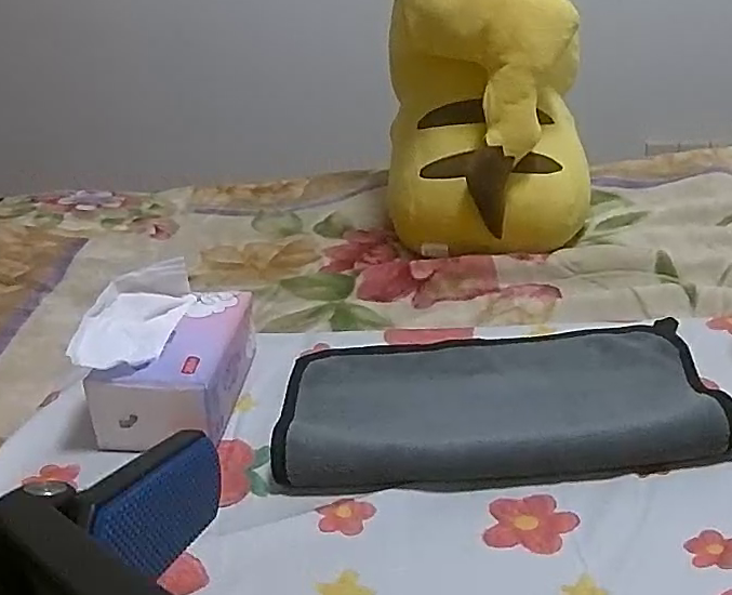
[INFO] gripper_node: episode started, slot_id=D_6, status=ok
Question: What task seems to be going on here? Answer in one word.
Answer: Folding

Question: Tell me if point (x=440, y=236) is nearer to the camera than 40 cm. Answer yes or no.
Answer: No

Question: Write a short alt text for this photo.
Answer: A grey cloth with black edging lies on flowery bedding beside a pack of tissues, with a yellow plush toy behind.

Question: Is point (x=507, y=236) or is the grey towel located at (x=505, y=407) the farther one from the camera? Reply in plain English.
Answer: Point (x=507, y=236), I'd say.

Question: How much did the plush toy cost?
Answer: Can't tell from the photo.

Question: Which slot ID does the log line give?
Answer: The log line gives the slot ID as D_6.

